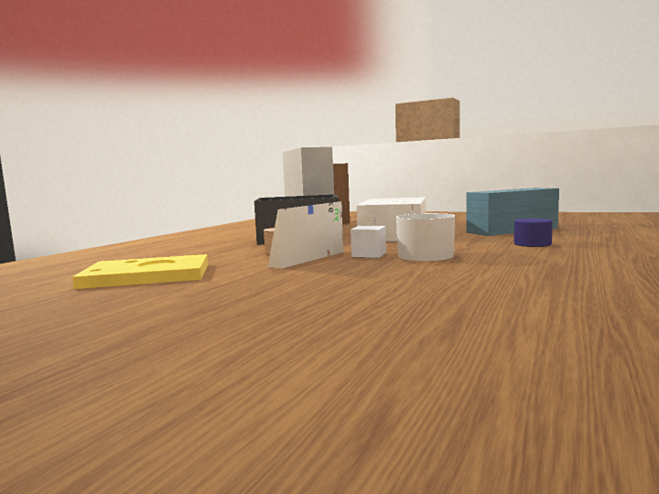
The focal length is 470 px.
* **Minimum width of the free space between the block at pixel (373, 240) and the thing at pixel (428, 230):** 0.7 inches
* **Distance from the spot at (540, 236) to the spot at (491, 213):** 4.4 inches
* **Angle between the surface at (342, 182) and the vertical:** 0 deg
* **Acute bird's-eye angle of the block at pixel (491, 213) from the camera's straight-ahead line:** 67 deg
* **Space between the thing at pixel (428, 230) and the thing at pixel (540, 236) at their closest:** 3.9 inches
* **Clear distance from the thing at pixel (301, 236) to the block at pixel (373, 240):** 0.9 inches
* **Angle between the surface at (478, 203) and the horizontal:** 90 deg
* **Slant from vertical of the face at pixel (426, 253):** 3 deg
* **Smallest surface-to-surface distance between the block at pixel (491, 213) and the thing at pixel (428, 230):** 5.7 inches
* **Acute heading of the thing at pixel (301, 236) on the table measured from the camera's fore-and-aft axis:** 38 deg
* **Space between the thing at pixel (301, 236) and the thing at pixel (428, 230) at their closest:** 2.9 inches
